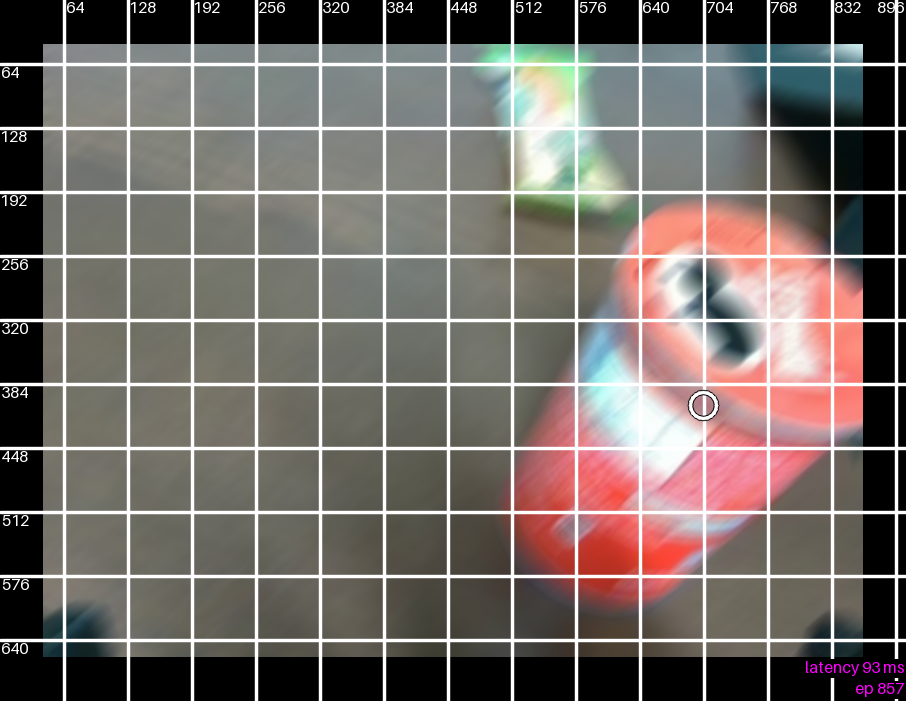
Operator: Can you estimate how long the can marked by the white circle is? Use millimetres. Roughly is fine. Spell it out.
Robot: One hundred sixteen millimetres
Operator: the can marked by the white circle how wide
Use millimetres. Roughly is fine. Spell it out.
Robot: Sixty millimetres
